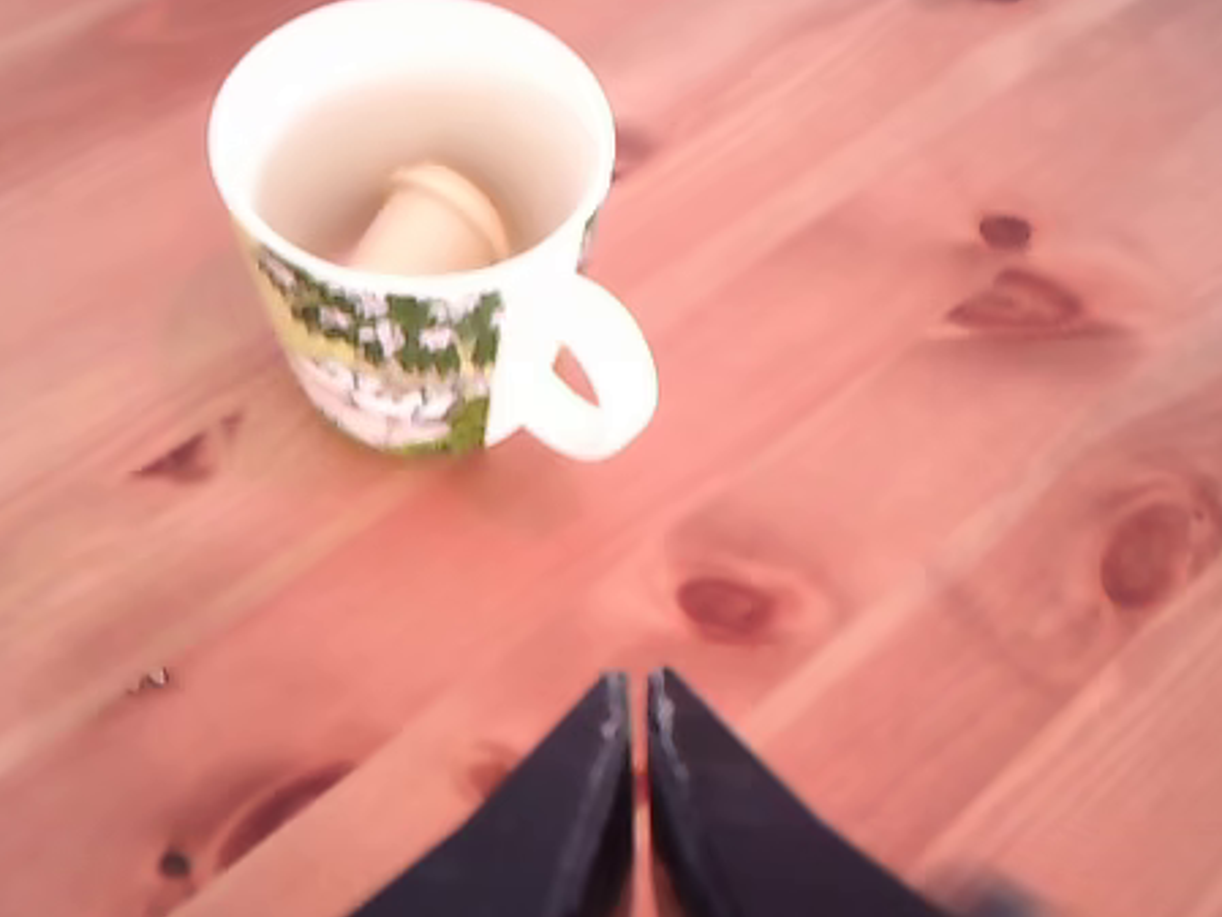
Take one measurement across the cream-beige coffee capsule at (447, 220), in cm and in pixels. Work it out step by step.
Real span ≈ 3.2 cm
Opposite edges: (371, 220), (502, 220)
Apparent span = 502 - 371 = 131 px
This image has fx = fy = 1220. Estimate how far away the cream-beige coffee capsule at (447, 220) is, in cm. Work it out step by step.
Depth = focal length × real span / apparent span = 1220 × 3.2 / 131 = 29.8 cm
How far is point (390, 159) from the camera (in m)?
0.30
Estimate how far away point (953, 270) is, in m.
0.35
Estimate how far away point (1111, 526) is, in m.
0.31
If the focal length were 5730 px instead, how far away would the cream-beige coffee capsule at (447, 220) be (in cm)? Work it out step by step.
Depth = focal length × real span / apparent span = 5730 × 3.2 / 131 = 140.0 cm
